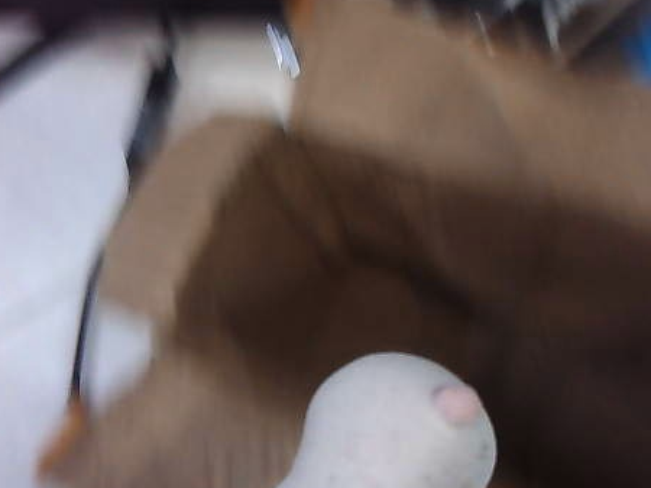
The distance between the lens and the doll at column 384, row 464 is 0.105 metres.
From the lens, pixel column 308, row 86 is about 0.261 metres away.
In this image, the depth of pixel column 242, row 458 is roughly 0.229 metres.
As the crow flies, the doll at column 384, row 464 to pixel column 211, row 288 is 0.181 metres.
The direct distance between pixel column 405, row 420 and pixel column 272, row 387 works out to 0.149 metres.
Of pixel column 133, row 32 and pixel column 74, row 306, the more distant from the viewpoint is pixel column 133, row 32.
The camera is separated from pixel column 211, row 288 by 0.277 metres.
